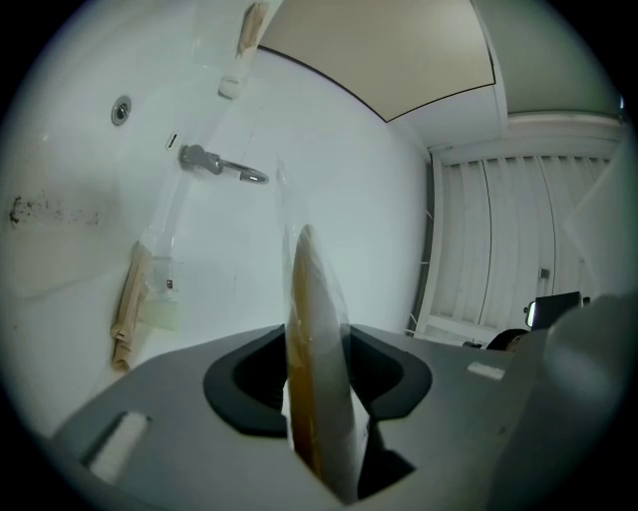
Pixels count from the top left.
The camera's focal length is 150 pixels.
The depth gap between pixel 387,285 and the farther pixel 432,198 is 46.3 cm.
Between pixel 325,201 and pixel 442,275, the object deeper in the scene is pixel 442,275.
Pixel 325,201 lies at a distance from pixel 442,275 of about 153.0 cm.
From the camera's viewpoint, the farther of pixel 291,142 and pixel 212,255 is pixel 291,142.
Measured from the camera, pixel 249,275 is 47.4 cm away.
